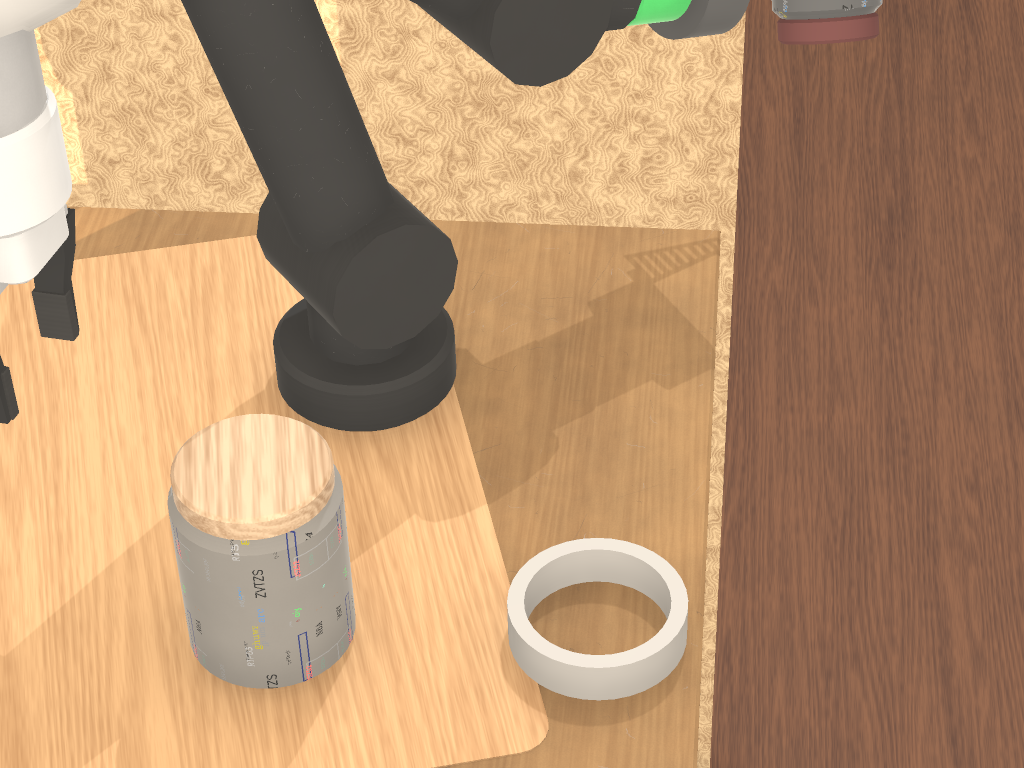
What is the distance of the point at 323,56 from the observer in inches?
46.74

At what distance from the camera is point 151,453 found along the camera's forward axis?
1.32m

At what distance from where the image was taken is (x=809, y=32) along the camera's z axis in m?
1.38

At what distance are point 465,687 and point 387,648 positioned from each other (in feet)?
0.16

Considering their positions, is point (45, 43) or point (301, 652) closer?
point (301, 652)

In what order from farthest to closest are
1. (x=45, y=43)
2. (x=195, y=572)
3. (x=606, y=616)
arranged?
(x=45, y=43), (x=606, y=616), (x=195, y=572)

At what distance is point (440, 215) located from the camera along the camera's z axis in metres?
1.64

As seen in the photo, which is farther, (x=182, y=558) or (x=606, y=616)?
(x=606, y=616)

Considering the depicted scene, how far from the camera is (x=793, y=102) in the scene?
2807 millimetres

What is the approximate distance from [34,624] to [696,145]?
1.969 feet

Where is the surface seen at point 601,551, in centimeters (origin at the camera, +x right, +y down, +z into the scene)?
(4.7, 8.9, 122.1)

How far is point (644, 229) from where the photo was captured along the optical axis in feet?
4.85

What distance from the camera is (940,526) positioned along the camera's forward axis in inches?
88.06

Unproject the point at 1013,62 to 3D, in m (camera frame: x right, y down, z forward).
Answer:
(0.622, -0.399, 2.863)

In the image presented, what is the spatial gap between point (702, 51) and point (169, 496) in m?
0.56

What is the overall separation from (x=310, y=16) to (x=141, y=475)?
0.29 m

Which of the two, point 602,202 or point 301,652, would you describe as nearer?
point 301,652

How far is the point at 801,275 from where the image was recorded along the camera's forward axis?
8.349ft

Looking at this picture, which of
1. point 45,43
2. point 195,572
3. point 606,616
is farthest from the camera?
point 45,43

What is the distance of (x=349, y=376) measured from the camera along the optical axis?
51.83 inches

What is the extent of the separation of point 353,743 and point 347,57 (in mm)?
576

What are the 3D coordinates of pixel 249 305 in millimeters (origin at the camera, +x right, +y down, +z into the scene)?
(-162, -48, 1425)

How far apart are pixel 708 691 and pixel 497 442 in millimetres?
677
